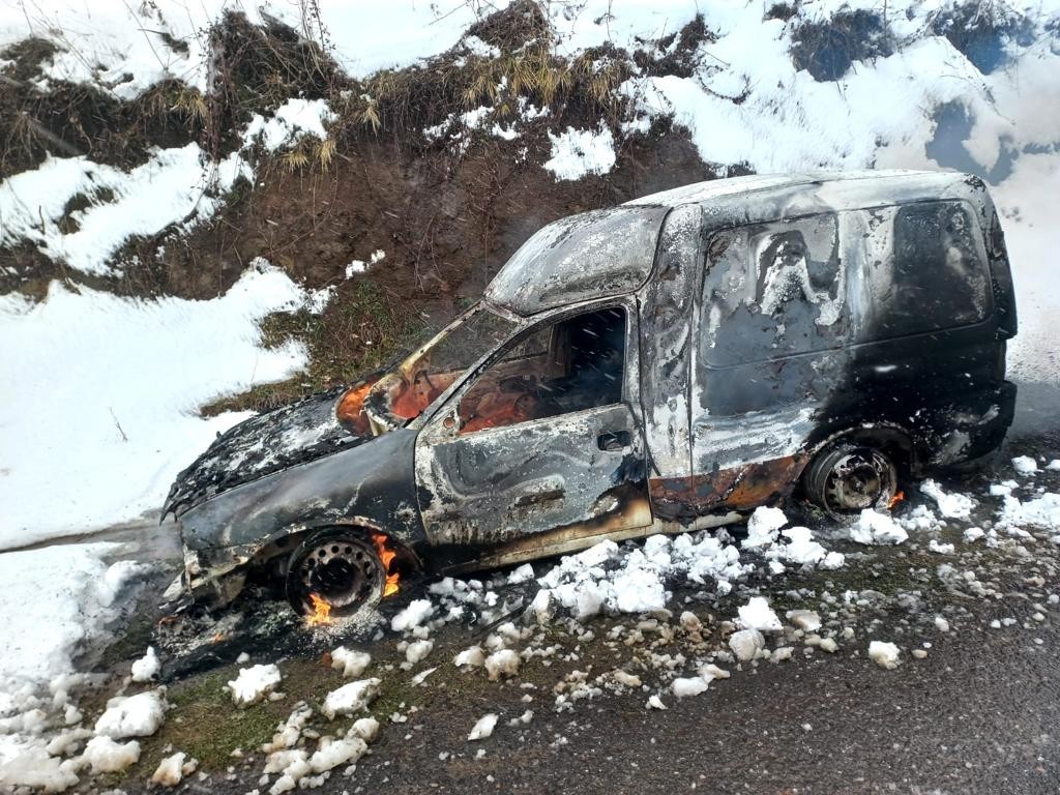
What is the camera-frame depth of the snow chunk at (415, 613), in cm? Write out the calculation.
Opposite edges: (392, 630), (430, 601)
Real span parallel to the image plane ≈ 26.3 cm
Span in pixels = sqrt((430 - 392)^2 + (630 - 601)^2) = 48 px
Focal length ≈ 660 px
Distance = focal length * real span / span in pixels = 660 * 26.3 / 48 = 361.6 cm
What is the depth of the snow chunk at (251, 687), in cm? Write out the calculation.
Opposite edges: (228, 682), (280, 682)
Real span parallel to the image plane ≈ 25.8 cm
Span in pixels = 280 - 228 = 52 px
Distance = focal length * real span / span in pixels = 660 * 25.8 / 52 = 327.5 cm
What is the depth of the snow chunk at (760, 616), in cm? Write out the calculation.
Opposite edges: (737, 622), (781, 622)
Real span parallel to the image plane ≈ 21.9 cm
Span in pixels = 781 - 737 = 44 px
Distance = focal length * real span / span in pixels = 660 * 21.9 / 44 = 328.5 cm
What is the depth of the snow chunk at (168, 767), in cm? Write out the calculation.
Opposite edges: (182, 752), (161, 786)
Real span parallel to the image plane ≈ 17.1 cm
Span in pixels = sqrt((182 - 161)^2 + (786 - 752)^2) = 40 px
Distance = focal length * real span / span in pixels = 660 * 17.1 / 40 = 282.2 cm
